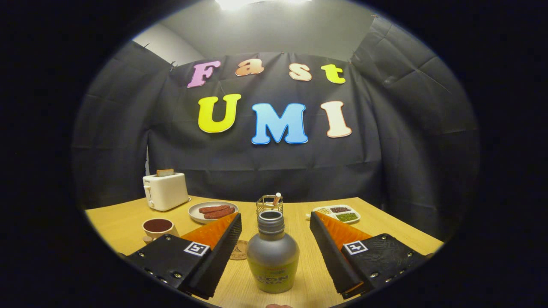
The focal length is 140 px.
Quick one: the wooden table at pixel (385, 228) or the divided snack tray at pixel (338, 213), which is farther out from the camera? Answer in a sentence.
Depth comparison of the divided snack tray at pixel (338, 213) and the wooden table at pixel (385, 228): the farther is the divided snack tray.
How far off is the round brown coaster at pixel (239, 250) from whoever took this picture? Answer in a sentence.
In this image, the depth of the round brown coaster at pixel (239, 250) is roughly 23.3 centimetres.
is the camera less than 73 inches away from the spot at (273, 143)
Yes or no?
Yes
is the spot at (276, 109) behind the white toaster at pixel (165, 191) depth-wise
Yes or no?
Yes
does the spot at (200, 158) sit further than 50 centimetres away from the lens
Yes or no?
Yes
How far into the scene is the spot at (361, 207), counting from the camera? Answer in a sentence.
In this image, the depth of the spot at (361, 207) is roughly 49.0 centimetres.
